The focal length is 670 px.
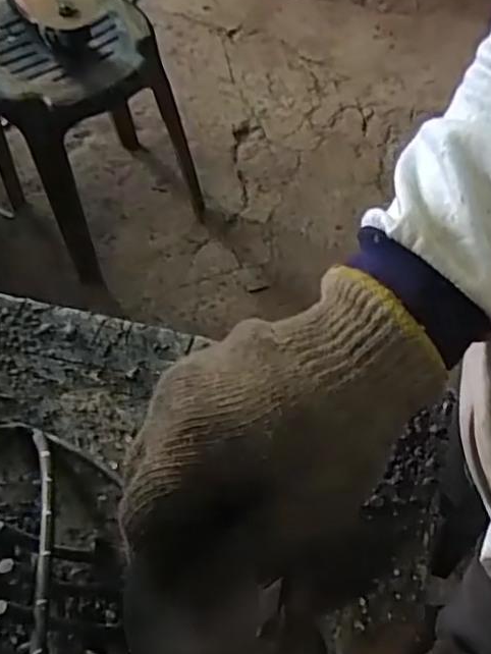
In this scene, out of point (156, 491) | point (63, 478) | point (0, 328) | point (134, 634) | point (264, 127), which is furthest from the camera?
point (264, 127)

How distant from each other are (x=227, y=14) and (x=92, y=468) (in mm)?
1775

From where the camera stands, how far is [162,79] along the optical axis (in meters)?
1.24

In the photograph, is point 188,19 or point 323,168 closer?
point 323,168

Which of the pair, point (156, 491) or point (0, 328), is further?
point (0, 328)

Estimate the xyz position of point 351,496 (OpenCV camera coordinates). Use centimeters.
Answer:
(4.1, 6.4, 24.7)

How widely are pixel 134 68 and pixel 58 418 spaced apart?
37.68 inches

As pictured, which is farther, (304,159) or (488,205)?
(304,159)

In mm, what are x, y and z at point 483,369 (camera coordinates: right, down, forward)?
(116, 21, 315)

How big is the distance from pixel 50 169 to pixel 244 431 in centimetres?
110.1

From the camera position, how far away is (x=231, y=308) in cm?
144.0

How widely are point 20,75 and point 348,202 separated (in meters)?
0.74

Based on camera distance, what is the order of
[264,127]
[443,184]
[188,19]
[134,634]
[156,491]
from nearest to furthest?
[156,491], [443,184], [134,634], [264,127], [188,19]

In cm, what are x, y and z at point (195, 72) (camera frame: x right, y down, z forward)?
(-12.2, -65.1, 177.8)

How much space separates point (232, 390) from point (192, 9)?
187.2cm

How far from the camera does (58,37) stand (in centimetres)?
113.0

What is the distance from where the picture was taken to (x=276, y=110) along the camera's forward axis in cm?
172.4

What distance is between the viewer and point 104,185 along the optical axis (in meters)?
1.59

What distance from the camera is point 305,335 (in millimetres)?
260

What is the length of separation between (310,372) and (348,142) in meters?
1.49

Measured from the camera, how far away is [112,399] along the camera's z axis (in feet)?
1.17

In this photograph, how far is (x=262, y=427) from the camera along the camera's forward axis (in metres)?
0.23

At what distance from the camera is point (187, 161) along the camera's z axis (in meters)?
1.43
